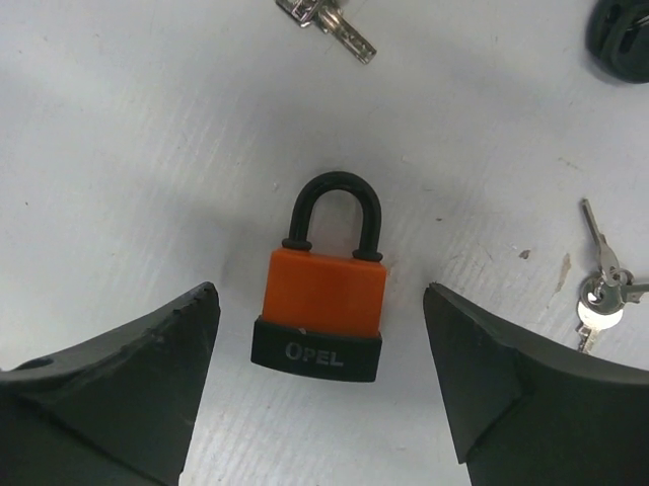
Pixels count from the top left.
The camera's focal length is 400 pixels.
Query: Which side border of the image, left or right, has less space between it and the key at (609,263)?
Result: right
Query: If the orange padlock at (316,326) is dragged toward the key at (609,263), which side of the orange padlock at (316,326) trails, right or left?
Result: left
